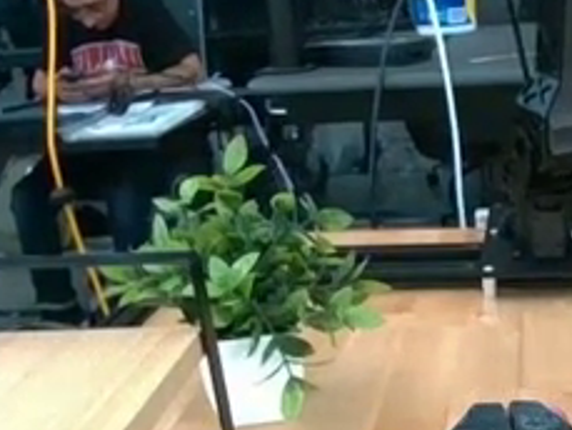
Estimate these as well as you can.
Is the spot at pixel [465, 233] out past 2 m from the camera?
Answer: nope
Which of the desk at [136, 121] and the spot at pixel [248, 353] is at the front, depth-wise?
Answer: The spot at pixel [248, 353] sits closer.
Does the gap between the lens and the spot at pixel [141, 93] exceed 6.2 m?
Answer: nope
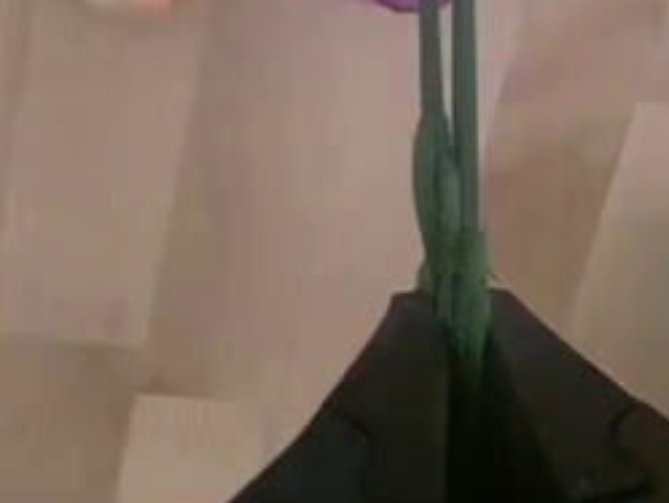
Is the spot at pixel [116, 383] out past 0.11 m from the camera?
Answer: yep
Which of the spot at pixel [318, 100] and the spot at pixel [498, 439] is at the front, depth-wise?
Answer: The spot at pixel [498, 439] sits closer.
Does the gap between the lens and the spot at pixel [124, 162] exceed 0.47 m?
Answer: nope
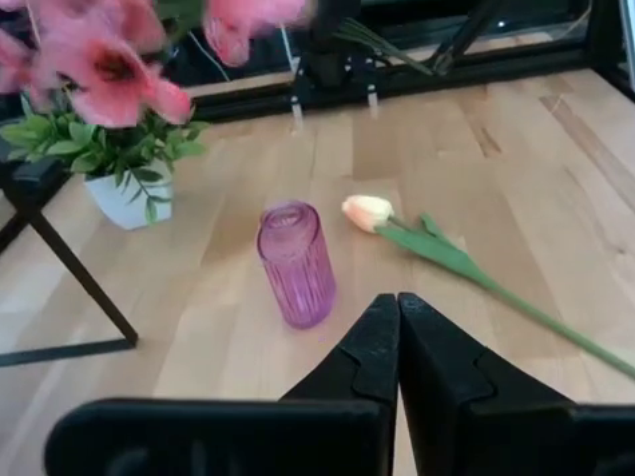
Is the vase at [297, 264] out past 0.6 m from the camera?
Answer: nope
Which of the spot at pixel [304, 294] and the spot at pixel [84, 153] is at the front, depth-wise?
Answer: The spot at pixel [304, 294] sits closer.
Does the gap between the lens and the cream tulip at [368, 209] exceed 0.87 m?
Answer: nope
